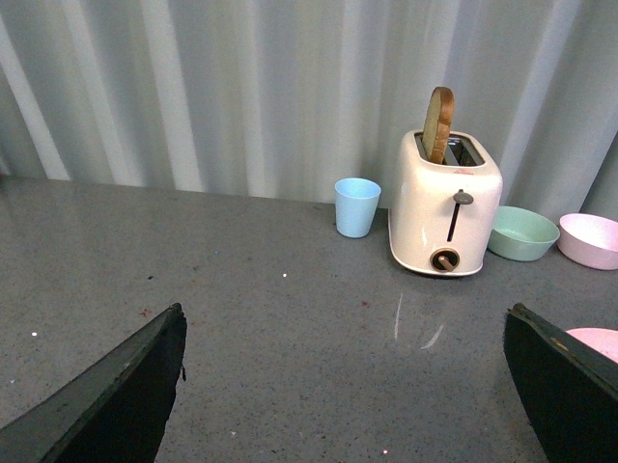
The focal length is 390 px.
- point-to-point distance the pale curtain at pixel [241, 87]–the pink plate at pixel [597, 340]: 628 mm
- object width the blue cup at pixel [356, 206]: 67 mm
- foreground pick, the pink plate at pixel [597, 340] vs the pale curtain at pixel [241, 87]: the pink plate
